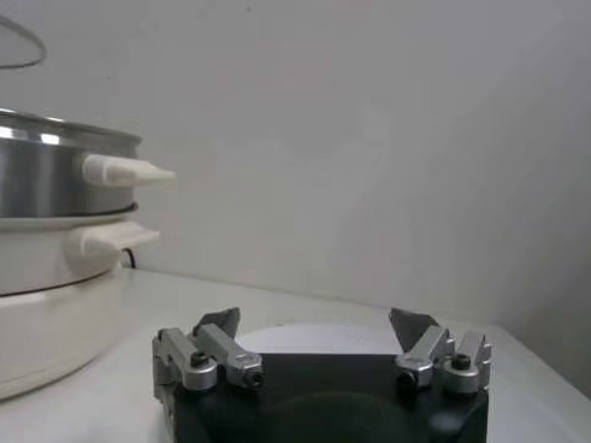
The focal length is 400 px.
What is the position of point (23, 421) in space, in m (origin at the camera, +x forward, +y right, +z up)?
(0.298, -0.207, -0.152)

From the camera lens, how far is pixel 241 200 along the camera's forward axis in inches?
26.45

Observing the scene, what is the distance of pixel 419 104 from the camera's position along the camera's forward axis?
620mm

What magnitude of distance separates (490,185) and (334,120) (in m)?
0.270

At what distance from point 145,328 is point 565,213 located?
64.2 centimetres

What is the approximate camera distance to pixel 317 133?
645 mm

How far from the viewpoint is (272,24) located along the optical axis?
63.3 cm

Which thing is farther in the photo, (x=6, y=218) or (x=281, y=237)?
(x=281, y=237)

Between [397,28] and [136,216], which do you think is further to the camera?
[136,216]

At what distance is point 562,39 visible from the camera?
0.583m

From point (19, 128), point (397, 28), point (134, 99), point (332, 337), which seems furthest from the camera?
point (134, 99)

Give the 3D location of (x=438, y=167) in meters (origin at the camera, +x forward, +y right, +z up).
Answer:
(0.629, 0.229, 0.086)

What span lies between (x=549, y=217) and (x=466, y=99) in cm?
23.0

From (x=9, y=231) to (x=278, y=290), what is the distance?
458mm

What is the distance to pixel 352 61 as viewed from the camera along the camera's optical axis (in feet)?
2.044

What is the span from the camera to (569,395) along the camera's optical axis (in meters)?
0.443

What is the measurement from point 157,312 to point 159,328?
1.98 inches

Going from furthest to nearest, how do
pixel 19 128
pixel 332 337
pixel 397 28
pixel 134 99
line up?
1. pixel 134 99
2. pixel 397 28
3. pixel 332 337
4. pixel 19 128

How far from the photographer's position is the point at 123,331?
18.22 inches

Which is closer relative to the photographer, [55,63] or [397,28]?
[397,28]

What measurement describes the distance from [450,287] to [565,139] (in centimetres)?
28.9

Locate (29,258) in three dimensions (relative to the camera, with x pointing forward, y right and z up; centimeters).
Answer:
(28.9, -19.6, -2.7)

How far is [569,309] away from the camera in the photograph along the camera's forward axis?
2.088ft
